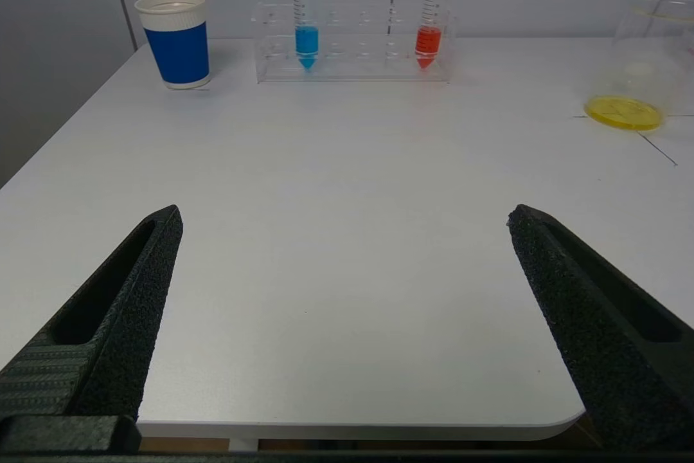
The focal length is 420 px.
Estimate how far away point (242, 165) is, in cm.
38.1
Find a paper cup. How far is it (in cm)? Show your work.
Location: (173, 20)
Opposite edges: (150, 45), (206, 41)
Size in the image = √((206 − 150)² + (45 − 41)²) = 56 px
Real size ≈ 6.4 cm
Depth = focal length × real size ÷ size in the image = 420 × 6.4 ÷ 56 = 48.0 cm
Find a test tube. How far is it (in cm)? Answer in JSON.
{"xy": [310, 45], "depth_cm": 50.9}
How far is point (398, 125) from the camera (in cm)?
43.2
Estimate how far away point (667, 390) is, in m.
0.064
